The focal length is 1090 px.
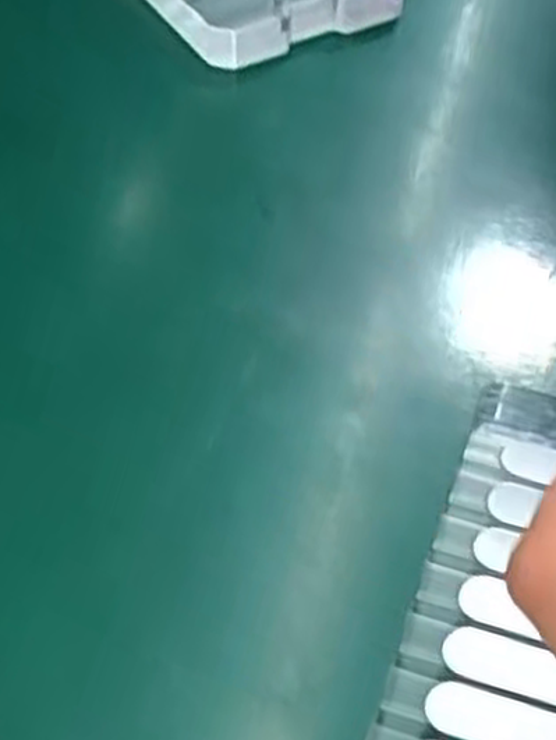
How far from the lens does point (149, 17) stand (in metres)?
0.352

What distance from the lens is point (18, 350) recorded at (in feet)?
1.064

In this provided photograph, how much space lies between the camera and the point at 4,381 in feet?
1.067

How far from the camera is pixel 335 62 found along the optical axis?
13.36 inches

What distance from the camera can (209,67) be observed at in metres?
0.333

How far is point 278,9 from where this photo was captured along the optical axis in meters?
0.332
